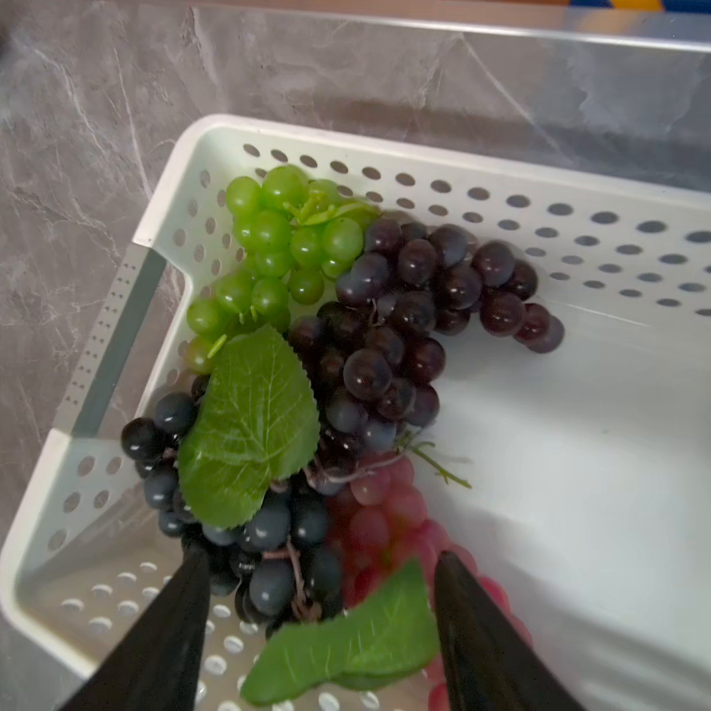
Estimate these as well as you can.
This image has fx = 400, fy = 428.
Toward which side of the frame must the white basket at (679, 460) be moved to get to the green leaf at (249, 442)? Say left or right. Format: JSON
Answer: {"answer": "left"}
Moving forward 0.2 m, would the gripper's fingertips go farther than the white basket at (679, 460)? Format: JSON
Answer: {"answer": true}
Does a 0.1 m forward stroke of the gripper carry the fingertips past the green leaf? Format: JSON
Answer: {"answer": true}
